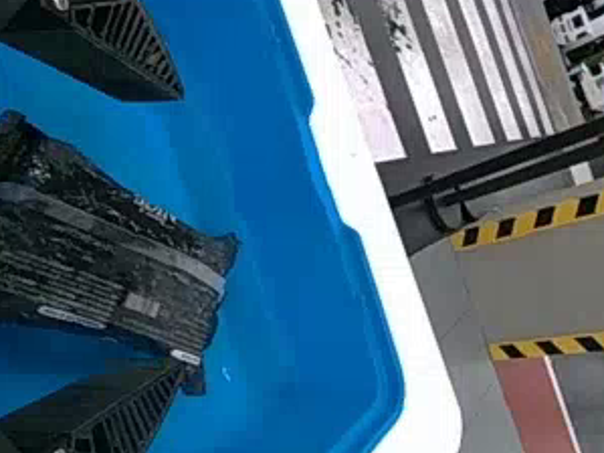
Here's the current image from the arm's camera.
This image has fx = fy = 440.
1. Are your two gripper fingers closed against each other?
No, your two gripper fingers are apart.
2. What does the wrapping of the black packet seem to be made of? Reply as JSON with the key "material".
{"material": "plastic"}
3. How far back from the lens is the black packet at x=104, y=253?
0.195 meters.
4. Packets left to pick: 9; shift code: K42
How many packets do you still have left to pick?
There are 9 packets left to pick.
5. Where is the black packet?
The black packet is in the blue bin with the white rim.
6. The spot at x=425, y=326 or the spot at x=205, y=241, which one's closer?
The spot at x=205, y=241.
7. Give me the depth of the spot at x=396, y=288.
0.430 meters.
